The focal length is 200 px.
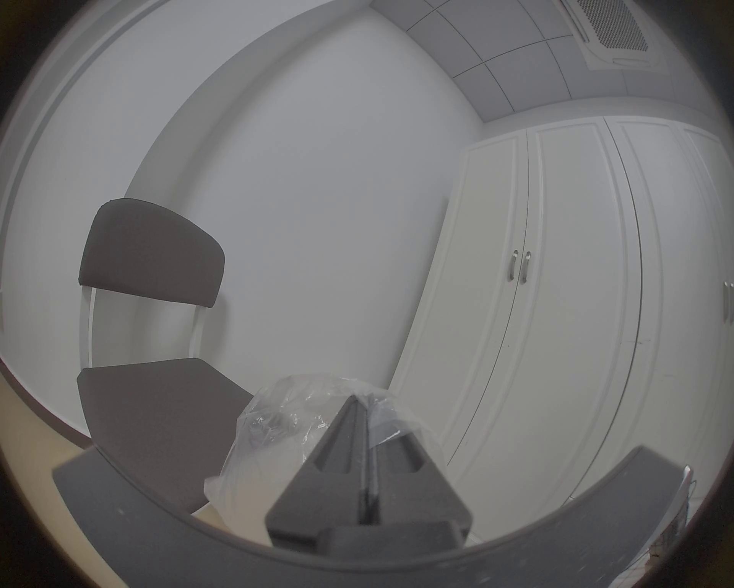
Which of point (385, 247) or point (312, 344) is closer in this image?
point (312, 344)

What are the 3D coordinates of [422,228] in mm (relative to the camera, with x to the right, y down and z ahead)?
(321, -381, 1089)

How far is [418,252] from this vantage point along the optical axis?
1.097 metres

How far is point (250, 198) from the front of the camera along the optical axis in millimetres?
619

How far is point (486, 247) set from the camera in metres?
0.689

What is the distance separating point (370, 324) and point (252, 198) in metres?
0.760

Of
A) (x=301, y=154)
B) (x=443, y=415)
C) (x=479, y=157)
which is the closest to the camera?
(x=443, y=415)

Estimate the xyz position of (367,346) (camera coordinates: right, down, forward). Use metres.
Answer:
(0.004, 0.266, 0.993)

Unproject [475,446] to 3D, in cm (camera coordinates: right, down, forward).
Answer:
(34.9, 48.9, 48.5)

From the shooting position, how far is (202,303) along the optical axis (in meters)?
0.464

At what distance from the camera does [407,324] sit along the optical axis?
111.8cm

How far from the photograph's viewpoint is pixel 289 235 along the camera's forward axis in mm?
722

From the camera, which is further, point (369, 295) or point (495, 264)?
point (369, 295)

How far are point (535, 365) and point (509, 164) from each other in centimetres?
82.5

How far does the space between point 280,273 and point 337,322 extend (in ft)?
1.087

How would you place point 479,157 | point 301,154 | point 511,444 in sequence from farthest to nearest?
point 479,157, point 301,154, point 511,444

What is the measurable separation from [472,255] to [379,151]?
0.690 m

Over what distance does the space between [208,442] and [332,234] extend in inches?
30.87

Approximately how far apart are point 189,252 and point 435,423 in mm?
943

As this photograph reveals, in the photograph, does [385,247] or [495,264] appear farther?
[385,247]

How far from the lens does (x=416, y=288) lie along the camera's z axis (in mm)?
1124

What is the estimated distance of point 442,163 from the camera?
1.118 meters

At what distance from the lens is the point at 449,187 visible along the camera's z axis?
3.842 ft
